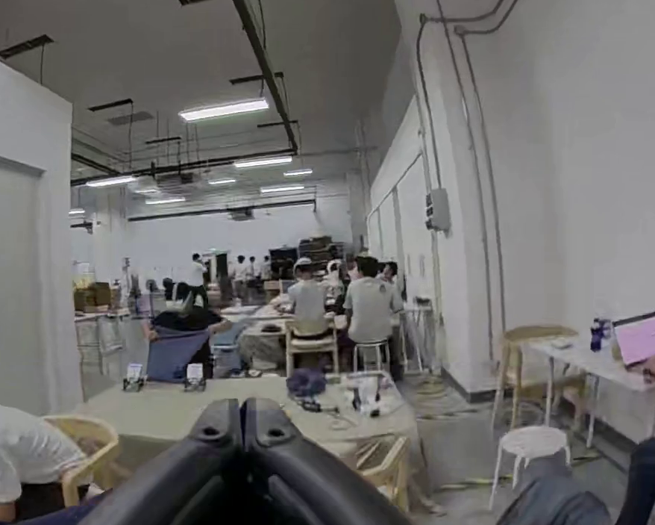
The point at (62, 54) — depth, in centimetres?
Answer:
570.5 centimetres
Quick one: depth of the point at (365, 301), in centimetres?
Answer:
438.7 centimetres
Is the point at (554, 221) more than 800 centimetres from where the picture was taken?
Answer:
Nope
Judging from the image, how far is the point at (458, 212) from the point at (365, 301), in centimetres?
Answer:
138.3 centimetres
